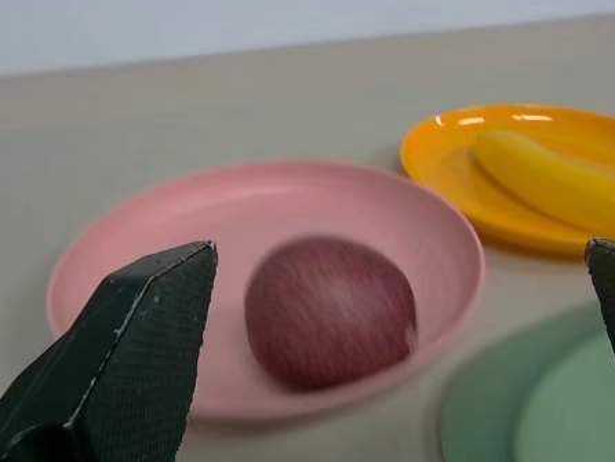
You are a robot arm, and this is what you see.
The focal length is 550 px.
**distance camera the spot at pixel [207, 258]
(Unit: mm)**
Close to 101 millimetres.

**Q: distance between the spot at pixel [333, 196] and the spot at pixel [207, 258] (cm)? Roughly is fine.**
My estimate is 23 centimetres.

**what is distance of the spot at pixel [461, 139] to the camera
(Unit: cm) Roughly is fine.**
I'd say 39 centimetres.

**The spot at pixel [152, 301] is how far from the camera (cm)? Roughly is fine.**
8 centimetres or so.

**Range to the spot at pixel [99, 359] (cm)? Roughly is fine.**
Approximately 7 centimetres.

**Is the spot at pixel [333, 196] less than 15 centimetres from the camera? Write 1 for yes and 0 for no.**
0

